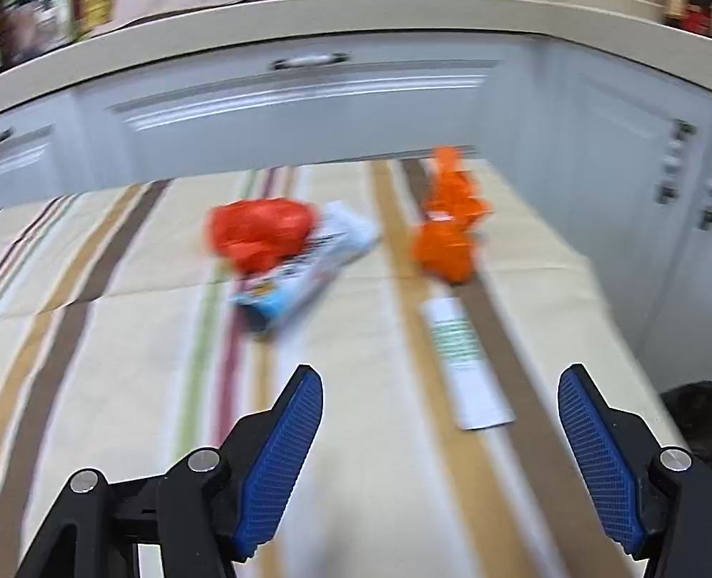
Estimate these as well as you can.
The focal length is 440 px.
Along the camera's viewing axis, the spot at x=377, y=446 is 19.7 centimetres out.
In this image, the depth of the spot at x=249, y=439 is roughly 9.2 centimetres.
Along the camera's viewing axis, the spot at x=531, y=16 is 60.1 centimetres out.
The spot at x=349, y=60 appears at a camera distance of 61.6 centimetres.
Of the two, the spot at x=355, y=281 and the spot at x=384, y=14, the farther is the spot at x=384, y=14.
The real-world distance between the spot at x=531, y=16 and the spot at x=349, y=60 is approximately 32.3 centimetres.
The spot at x=123, y=432 is at a depth of 20.8 centimetres.
